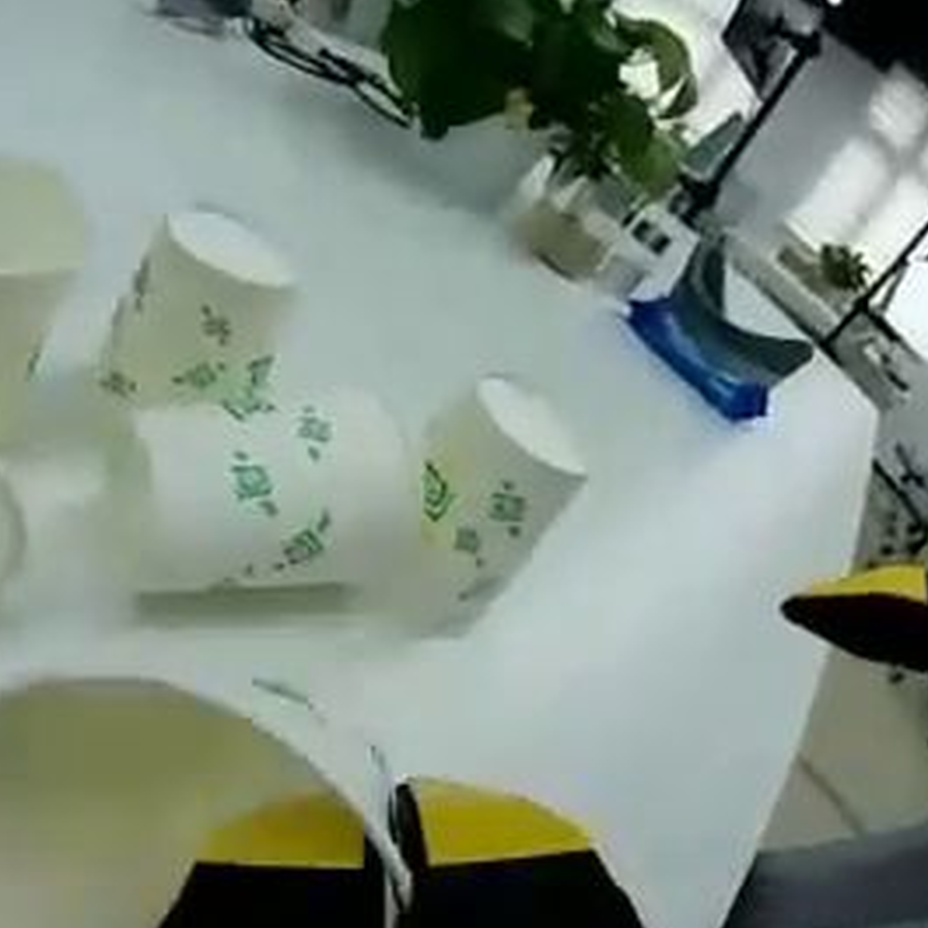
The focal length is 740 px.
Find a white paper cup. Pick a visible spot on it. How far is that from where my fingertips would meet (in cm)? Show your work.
Where the fingertips would meet: pixel (367, 723), depth ≈ 12.4 cm
White paper cup: pixel (243, 492), depth ≈ 21.1 cm
Forward = object depth - fingertip depth = 21.1 - 12.4 = 8.7 cm
Right of the fingertips ≈ -3.7 cm
Down from the fingertips ≈ -3.5 cm
Distance = √(forward² + right² + down²) = √(8.7² + (-3.7)² + (-3.5)²) = 10.1 cm
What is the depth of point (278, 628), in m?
0.25
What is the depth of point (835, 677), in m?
2.32
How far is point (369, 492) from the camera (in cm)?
23.6
